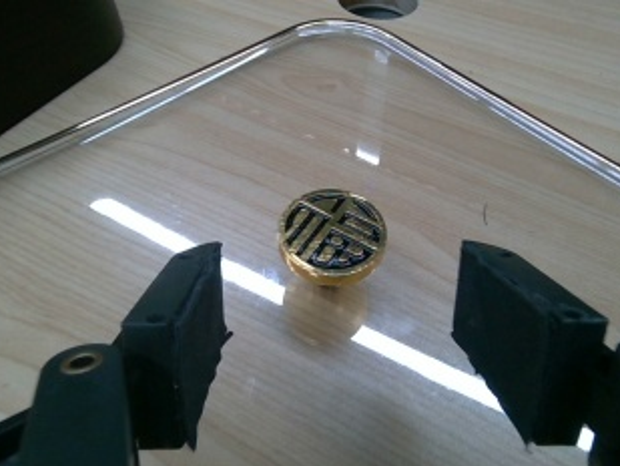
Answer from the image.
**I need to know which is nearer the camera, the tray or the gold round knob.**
The gold round knob is in front.

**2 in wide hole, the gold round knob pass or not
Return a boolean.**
true

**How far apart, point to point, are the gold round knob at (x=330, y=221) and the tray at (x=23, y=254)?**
I get 5 in.

